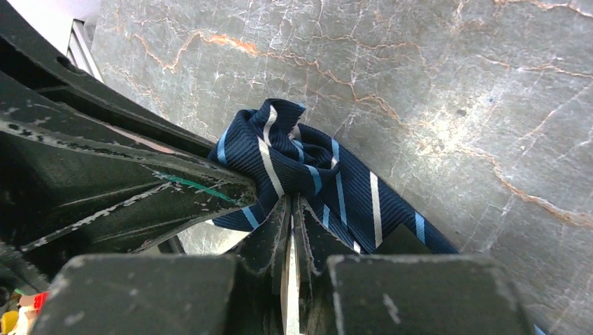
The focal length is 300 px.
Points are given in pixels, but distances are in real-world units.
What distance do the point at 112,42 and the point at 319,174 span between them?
33.9 cm

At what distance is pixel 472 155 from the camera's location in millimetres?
113

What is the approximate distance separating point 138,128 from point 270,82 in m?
0.09

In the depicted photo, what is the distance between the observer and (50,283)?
10.3 cm

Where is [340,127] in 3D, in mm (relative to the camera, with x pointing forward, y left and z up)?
(150, -23, 20)

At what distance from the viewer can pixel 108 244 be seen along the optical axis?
0.383 ft

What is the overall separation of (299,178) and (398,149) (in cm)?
4.5

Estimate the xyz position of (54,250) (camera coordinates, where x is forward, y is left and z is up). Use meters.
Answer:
(0.104, 0.084, -0.029)

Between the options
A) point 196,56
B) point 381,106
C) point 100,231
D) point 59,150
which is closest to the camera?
point 59,150

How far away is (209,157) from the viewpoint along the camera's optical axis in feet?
0.40

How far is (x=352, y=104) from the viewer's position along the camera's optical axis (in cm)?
14.5

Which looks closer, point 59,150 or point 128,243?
point 59,150

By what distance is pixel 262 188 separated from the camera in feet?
0.43

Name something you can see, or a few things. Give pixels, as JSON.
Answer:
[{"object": "tie", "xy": [349, 203]}]

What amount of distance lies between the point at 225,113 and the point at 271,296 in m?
0.17

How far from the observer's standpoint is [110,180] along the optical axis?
103 millimetres

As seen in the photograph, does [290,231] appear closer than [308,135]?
Yes

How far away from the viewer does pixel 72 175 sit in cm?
9.8
